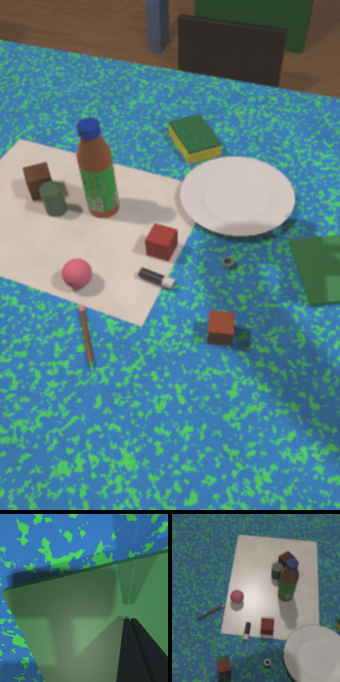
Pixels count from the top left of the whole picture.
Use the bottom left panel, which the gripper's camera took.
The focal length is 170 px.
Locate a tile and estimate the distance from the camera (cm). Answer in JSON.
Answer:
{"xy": [95, 612], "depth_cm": 10.7}

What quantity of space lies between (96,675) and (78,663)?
1.8 cm

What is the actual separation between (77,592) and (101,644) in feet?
0.140

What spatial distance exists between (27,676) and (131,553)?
127mm

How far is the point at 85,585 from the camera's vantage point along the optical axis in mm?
100

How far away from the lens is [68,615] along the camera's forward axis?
109 mm

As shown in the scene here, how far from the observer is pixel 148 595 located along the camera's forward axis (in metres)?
0.101

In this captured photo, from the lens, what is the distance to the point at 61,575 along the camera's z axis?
102mm

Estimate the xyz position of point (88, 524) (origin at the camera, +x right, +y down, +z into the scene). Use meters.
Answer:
(0.003, -0.042, 0.095)

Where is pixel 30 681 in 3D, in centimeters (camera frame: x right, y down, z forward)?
(-4.6, 7.2, 14.6)

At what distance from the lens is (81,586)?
10.1 centimetres

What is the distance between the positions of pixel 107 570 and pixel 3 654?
0.342 ft

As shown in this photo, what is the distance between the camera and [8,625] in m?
0.124

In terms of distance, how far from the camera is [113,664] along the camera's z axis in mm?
124

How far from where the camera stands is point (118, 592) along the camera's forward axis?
0.332 feet
